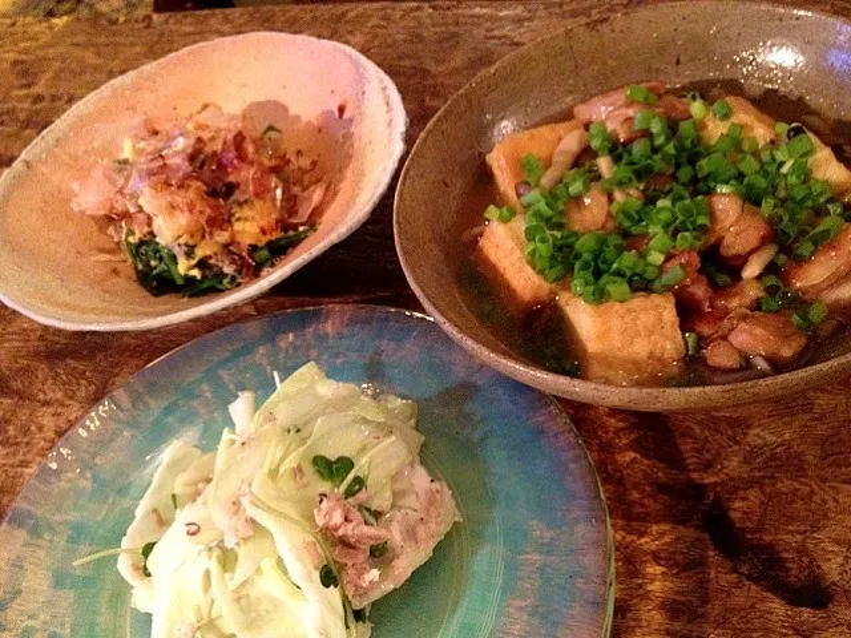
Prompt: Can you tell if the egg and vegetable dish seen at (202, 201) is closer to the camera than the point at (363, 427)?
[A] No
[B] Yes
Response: [A] No

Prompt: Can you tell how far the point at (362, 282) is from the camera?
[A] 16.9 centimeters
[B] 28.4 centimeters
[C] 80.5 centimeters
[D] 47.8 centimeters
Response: [D] 47.8 centimeters

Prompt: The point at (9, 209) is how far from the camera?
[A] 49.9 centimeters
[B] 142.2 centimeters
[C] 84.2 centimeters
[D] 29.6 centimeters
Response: [A] 49.9 centimeters

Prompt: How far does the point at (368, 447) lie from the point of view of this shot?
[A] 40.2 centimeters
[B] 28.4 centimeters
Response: [A] 40.2 centimeters

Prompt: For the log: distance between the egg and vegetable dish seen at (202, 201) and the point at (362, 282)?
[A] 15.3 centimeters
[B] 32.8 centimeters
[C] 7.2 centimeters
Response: [C] 7.2 centimeters

